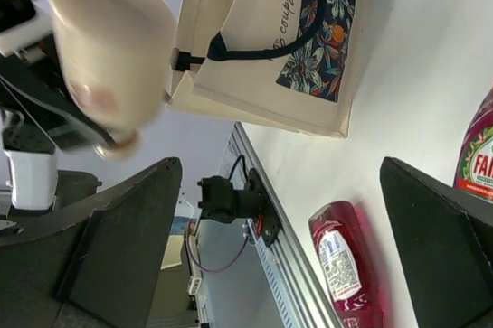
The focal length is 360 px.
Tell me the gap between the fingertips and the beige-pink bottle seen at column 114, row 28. 6.1 inches.
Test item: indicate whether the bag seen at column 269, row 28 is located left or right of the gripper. Left, I think.
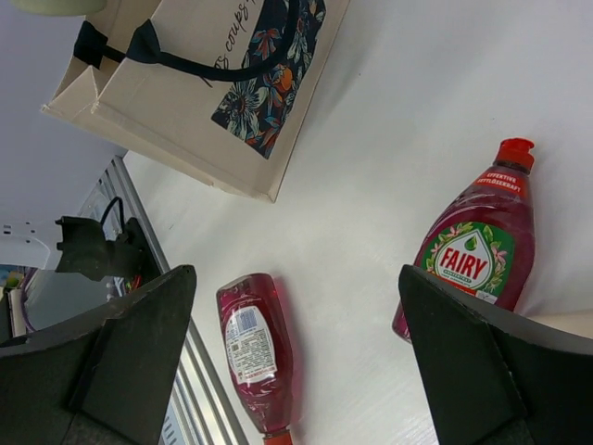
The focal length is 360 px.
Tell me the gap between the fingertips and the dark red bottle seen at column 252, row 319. 11.7 inches.
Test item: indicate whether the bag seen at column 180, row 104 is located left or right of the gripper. Left, I think.
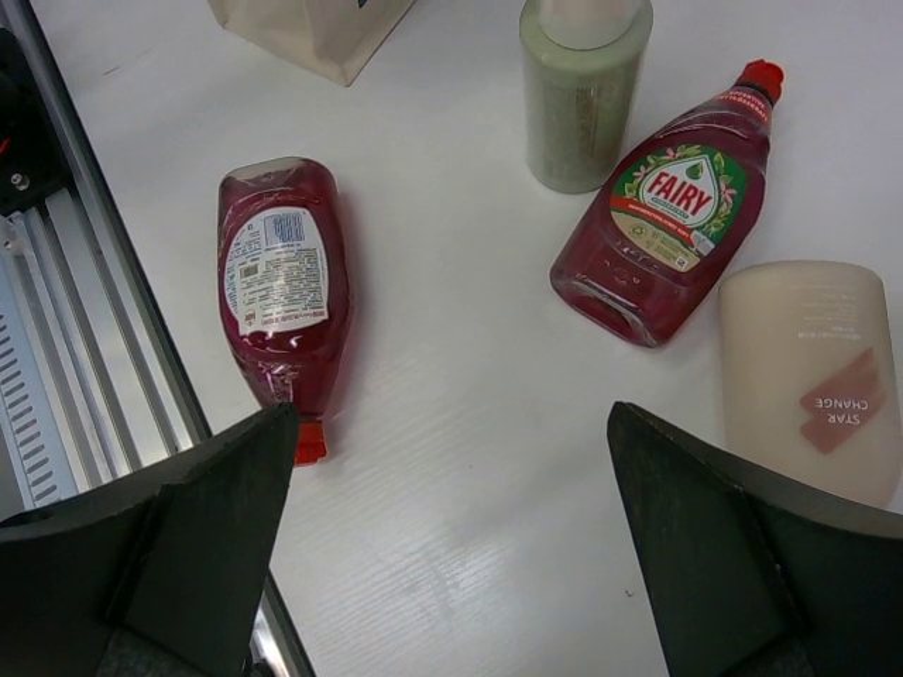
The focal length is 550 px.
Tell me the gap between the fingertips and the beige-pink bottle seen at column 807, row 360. 8.9 inches.
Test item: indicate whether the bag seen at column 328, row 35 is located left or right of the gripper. Left, I think.
